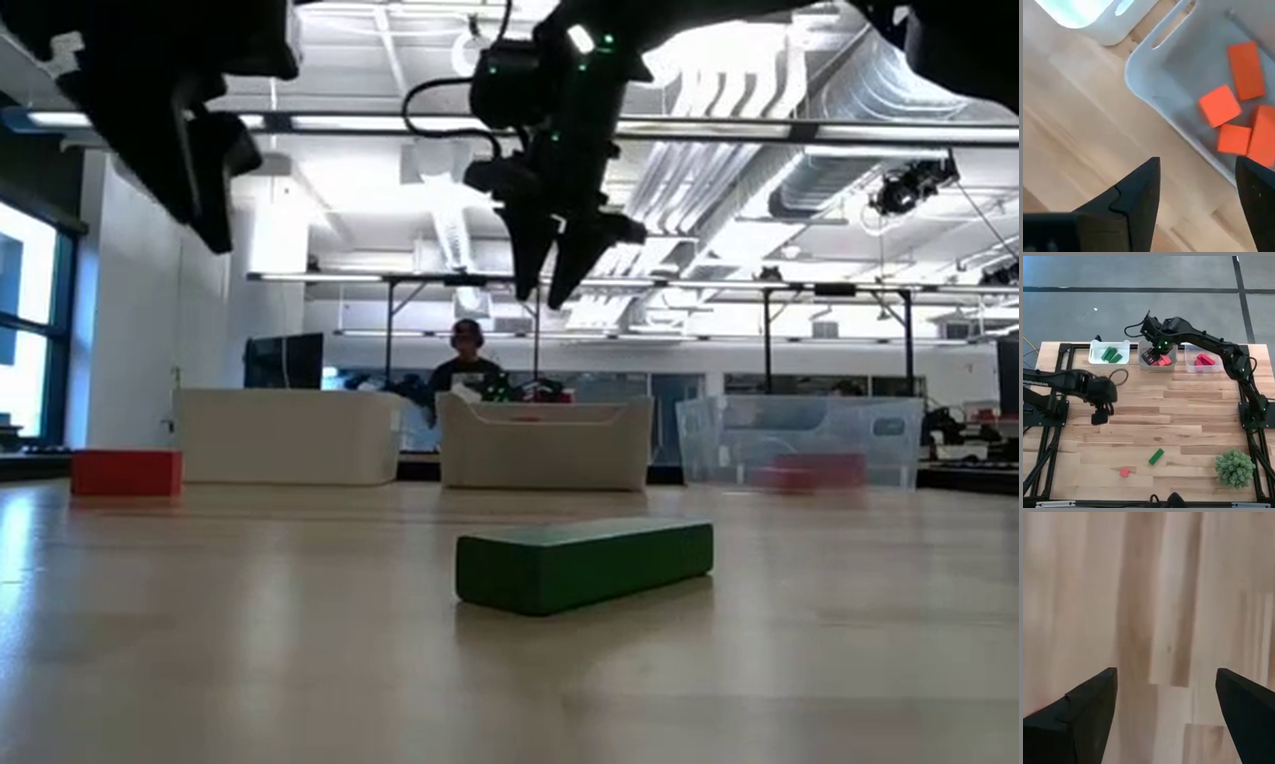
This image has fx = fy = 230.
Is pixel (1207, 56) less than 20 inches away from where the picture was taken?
yes
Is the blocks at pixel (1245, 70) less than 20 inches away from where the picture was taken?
yes
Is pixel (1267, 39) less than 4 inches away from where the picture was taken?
no
